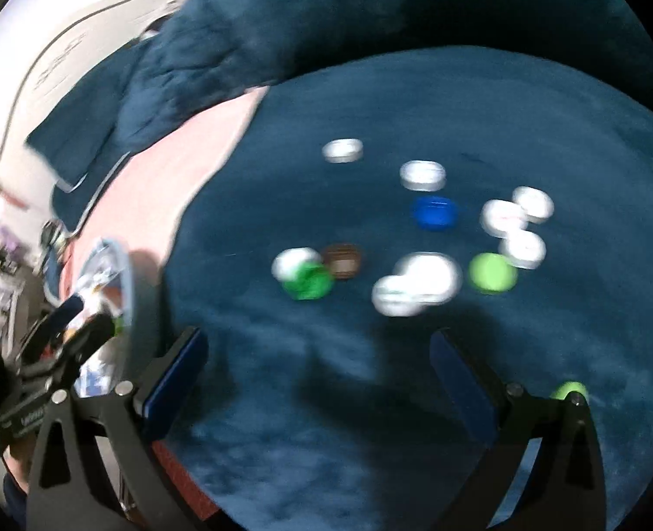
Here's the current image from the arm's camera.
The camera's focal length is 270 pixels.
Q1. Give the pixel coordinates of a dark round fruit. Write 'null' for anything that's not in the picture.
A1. null

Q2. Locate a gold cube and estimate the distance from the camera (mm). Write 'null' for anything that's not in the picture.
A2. null

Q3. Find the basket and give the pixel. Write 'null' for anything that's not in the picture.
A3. column 106, row 260

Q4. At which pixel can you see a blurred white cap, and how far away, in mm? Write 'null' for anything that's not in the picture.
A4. column 428, row 278, 166 millimetres

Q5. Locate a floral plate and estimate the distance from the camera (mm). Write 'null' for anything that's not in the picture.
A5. null

